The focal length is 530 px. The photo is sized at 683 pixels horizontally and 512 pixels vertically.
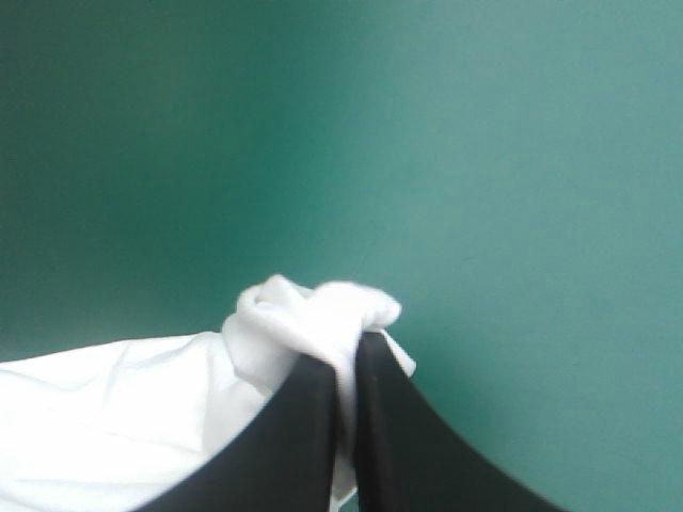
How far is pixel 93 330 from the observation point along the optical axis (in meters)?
0.288

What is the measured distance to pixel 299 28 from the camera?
1.021 ft

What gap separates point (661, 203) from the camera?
10.10 inches

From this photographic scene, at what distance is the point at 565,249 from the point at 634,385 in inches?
2.68

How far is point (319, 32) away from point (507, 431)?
23.5cm

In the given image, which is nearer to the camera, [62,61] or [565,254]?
[565,254]

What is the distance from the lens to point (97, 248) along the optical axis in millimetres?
299

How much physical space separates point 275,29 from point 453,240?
163 mm

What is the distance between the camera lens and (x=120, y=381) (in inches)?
10.55

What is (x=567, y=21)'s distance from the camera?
285 mm

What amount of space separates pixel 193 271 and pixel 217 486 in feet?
0.761

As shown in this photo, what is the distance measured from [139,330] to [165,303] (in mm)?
20

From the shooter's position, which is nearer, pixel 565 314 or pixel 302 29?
pixel 565 314

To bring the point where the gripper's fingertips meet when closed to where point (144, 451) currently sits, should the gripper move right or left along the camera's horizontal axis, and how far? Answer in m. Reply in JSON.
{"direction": "left", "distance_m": 0.095}

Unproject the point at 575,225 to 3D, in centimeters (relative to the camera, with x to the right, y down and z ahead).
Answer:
(11.6, -0.3, 26.1)

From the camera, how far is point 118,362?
27.7 centimetres

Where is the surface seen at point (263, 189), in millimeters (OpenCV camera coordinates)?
(-43, -23, 291)

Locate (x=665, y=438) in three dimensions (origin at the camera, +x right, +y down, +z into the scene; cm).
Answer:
(14.3, 9.2, 23.4)

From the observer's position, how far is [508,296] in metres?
0.258

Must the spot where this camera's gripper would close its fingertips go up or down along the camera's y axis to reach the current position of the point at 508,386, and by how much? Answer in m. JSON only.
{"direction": "down", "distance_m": 0.041}

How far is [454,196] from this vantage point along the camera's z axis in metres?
0.274

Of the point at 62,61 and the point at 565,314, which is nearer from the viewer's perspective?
the point at 565,314

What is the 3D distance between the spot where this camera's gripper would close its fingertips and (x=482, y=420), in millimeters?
152

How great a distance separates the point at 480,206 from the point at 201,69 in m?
0.181

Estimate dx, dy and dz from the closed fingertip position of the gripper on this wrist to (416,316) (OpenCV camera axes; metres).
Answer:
(0.037, 0.010, 0.140)
